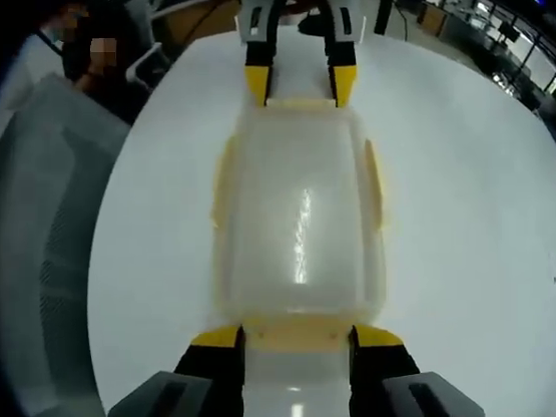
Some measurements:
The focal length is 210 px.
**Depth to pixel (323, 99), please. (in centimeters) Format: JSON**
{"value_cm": 18.7}

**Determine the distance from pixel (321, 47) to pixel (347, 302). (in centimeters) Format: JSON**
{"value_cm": 33.0}

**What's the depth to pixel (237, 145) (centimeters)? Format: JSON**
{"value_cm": 17.1}

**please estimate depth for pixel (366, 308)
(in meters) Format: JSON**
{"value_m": 0.114}

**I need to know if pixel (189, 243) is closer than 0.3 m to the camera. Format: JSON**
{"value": true}

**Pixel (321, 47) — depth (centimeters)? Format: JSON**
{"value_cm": 24.8}

